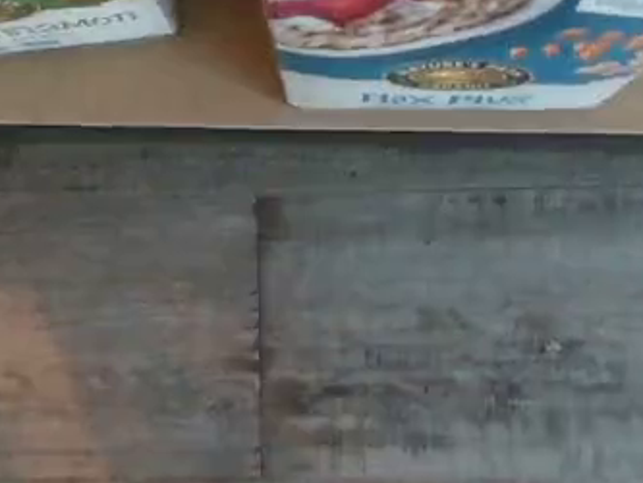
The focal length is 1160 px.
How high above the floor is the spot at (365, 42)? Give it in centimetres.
Measured up from the floor, the spot at (365, 42) is at 20.0 cm.
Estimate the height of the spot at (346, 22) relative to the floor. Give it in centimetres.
Measured up from the floor, the spot at (346, 22) is at 22.0 cm.
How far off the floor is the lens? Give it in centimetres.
The camera is 55.2 cm above the floor.
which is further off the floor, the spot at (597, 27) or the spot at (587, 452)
The one that's higher is the spot at (597, 27).
